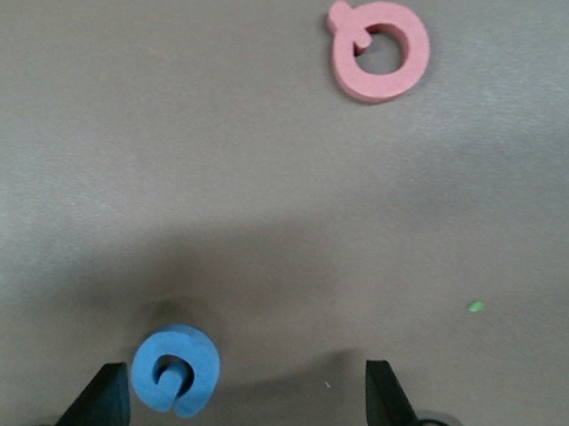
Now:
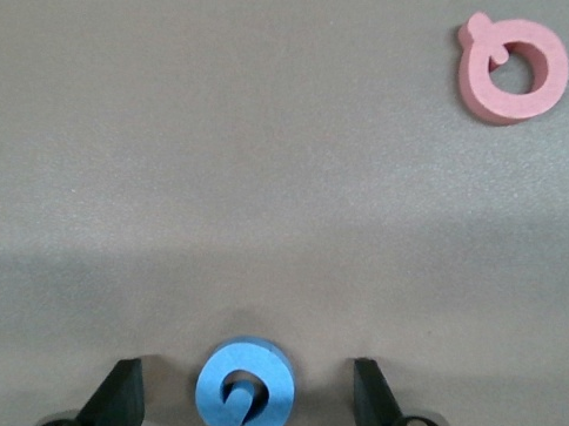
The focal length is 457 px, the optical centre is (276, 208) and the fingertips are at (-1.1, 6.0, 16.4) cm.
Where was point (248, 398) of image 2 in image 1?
[178, 378]
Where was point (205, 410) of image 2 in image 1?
[141, 392]
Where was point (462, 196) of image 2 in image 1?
[349, 174]
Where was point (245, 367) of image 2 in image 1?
[170, 352]
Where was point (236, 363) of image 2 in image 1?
[162, 349]
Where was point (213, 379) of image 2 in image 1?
[144, 365]
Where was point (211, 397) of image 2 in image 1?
[144, 380]
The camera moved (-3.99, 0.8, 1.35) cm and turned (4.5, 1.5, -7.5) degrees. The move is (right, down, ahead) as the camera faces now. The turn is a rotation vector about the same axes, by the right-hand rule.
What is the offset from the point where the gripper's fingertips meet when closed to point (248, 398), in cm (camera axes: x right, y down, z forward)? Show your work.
Same point in image 1: (178, 378)
Lens distortion: small
With the camera's turn undone = (178, 378) rotated by (-4.5, -1.5, 7.5) degrees = (137, 406)
Disparity in x = 137 - 248 = -111 px
Pixels from centre = 137 - 276 = -139 px
Depth = (focal length * move right - pixels from centre * move ahead) / disparity = (457 * (-3.99) - (-139) * 1.35) / (-111) = (-1823.43 - (-187.65)) / (-111) = -1635.78 / (-111) = 14.7 cm
Right of the camera = (x - centre x) * depth / focal length = (248 - 276) * 14.7 / 457 = -0.9 cm
Down from the camera = (y - centre y) * depth / focal length = (398 - 208) * 14.7 / 457 = 6.1 cm
Offset = (right, down, depth) - fingertips = (-0.9, 6.1, 14.7) - (-1.1, 6.0, 16.4) = (0.2, 0.1, -1.7) cm
Is that point where the fingertips would close? yes
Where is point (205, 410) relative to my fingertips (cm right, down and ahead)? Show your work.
Same point in image 1: (141, 392)
Lens distortion: small
With the camera's turn undone = (141, 392) rotated by (-4.5, -1.5, 7.5) degrees = (97, 416)
Disparity in x = 97 - 205 = -108 px
Pixels from centre = 97 - 276 = -179 px
Depth = (focal length * move right - pixels from centre * move ahead) / disparity = (457 * (-3.99) - (-179) * 1.35) / (-108) = (-1823.43 - (-241.65)) / (-108) = -1581.78 / (-108) = 14.6 cm
Right of the camera = (x - centre x) * depth / focal length = (205 - 276) * 14.6 / 457 = -2.3 cm
Down from the camera = (y - centre y) * depth / focal length = (410 - 208) * 14.6 / 457 = 6.5 cm
Offset = (right, down, depth) - fingertips = (-2.3, 6.5, 14.6) - (-1.1, 6.0, 16.4) = (-1.2, 0.5, -1.8) cm
Is that point where the fingertips would close? yes
